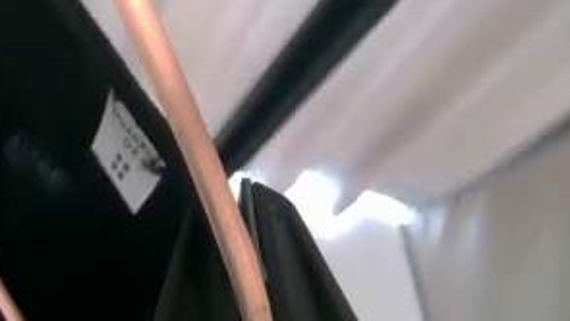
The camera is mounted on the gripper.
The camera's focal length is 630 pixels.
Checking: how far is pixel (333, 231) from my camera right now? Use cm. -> roughly 143.6 cm
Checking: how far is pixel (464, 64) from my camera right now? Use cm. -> roughly 108.6 cm
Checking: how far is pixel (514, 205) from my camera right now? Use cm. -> roughly 131.9 cm
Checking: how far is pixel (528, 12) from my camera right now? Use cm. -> roughly 99.0 cm
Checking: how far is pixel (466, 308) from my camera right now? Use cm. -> roughly 137.5 cm
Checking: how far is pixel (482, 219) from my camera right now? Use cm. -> roughly 137.5 cm
